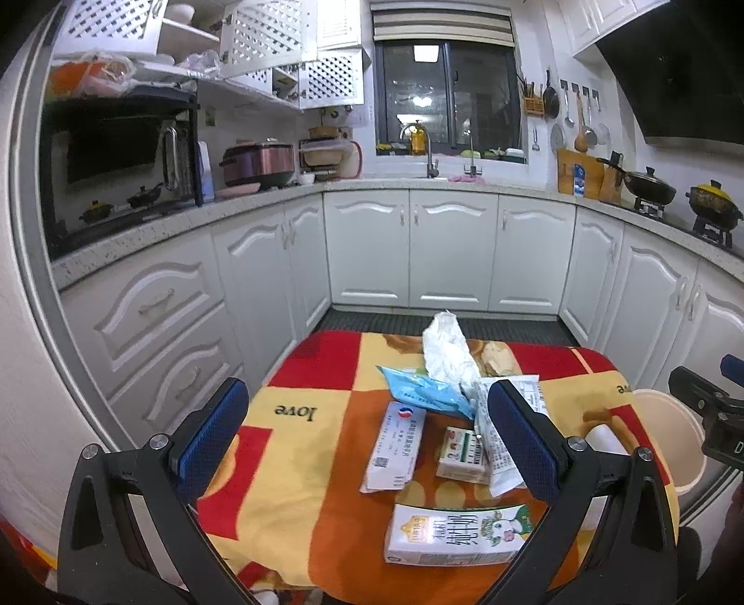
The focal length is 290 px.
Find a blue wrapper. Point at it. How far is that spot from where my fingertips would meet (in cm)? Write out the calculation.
Where the fingertips would meet: pixel (367, 379), depth ~ 13.1 cm
Blue wrapper: pixel (414, 389), depth ~ 31.5 cm
Forward = object depth - fingertip depth = 31.5 - 13.1 = 18.4 cm
Right of the fingertips ~ 5.3 cm
Down from the fingertips ~ 6.2 cm
Distance = sqrt(forward**2 + right**2 + down**2) = sqrt(18.4**2 + 5.3**2 + 6.2**2) = 20.1 cm
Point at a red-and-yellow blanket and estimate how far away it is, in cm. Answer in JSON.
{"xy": [282, 509], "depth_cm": 22.1}
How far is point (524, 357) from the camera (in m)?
0.422
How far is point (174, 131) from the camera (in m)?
0.483
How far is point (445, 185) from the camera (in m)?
1.291
